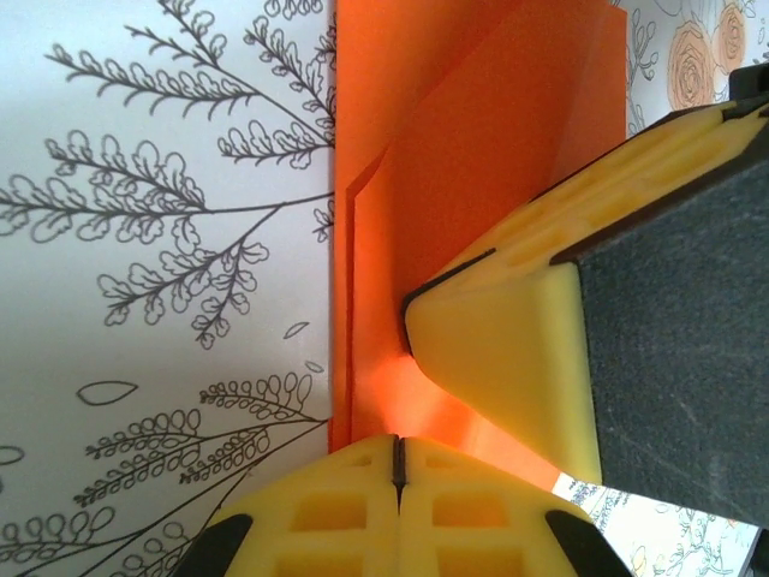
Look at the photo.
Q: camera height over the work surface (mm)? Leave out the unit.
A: 74
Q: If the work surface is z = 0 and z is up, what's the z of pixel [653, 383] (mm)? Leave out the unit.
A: 47
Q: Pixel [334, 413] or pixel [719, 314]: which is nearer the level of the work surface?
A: pixel [334, 413]
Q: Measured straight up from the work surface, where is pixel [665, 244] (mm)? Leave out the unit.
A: 49
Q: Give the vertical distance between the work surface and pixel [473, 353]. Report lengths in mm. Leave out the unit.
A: 21
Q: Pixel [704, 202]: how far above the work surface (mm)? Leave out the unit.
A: 53
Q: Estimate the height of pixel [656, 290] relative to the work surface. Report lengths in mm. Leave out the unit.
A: 48
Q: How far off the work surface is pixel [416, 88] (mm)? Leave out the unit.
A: 0
